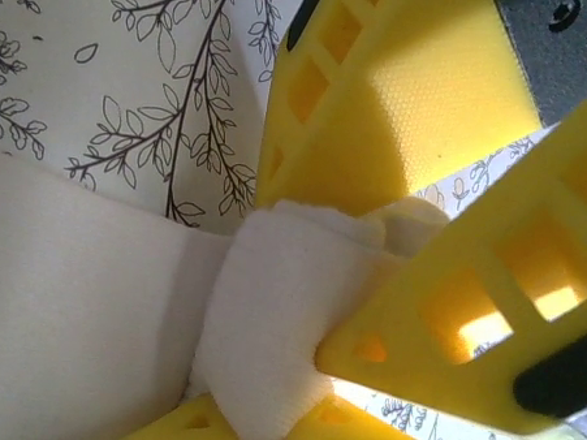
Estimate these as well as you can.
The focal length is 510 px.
Question: how far is the surface at [315, 436] from the surface at [26, 143] in real life
Answer: 0.07 m

Question: What depth does the camera see the surface at [439, 151] at?
Answer: 0.10 m

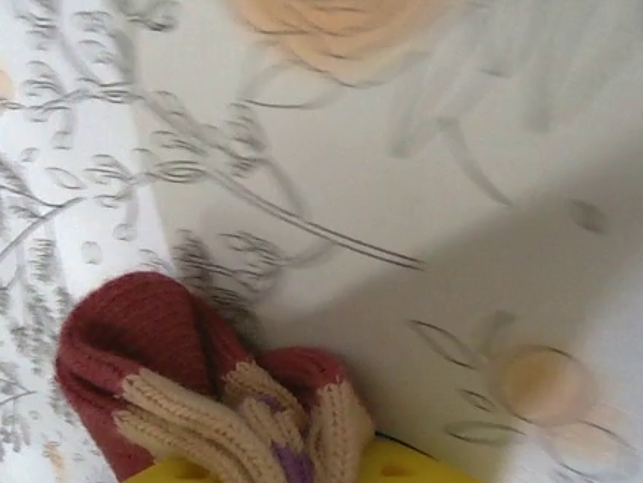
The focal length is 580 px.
Question: how far is the surface at [433, 357] from the surface at [577, 162] in real life
Answer: 0.03 m

Question: What depth does the camera see the surface at [577, 162] at?
Answer: 0.06 m

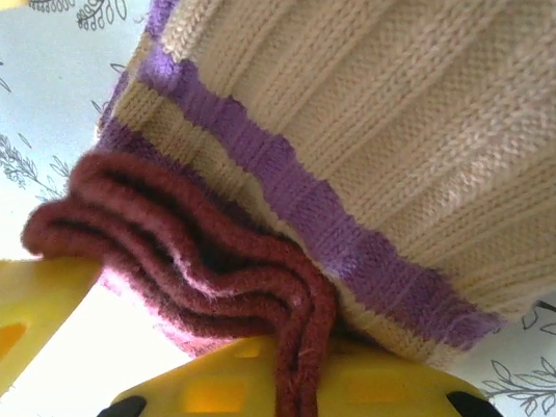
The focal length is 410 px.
Question: how far is the surface at [255, 263] from the surface at [378, 154] in real life
Answer: 0.03 m

Question: What depth does the camera see the surface at [210, 203] at?
Answer: 0.08 m

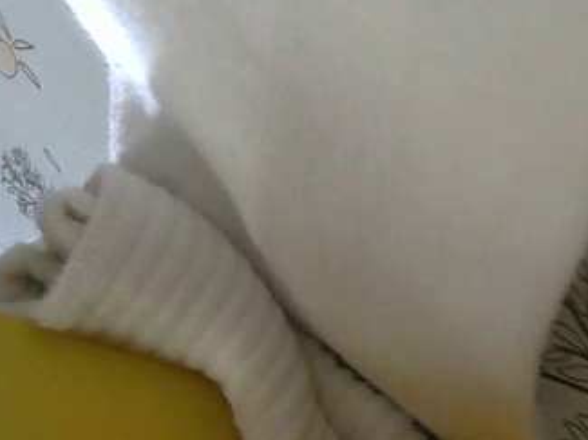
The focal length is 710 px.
Question: how far is the surface at [520, 172] from the surface at [429, 185] in real life
Answer: 0.01 m

Question: What depth does the camera see the surface at [203, 69] at?
Answer: 0.09 m

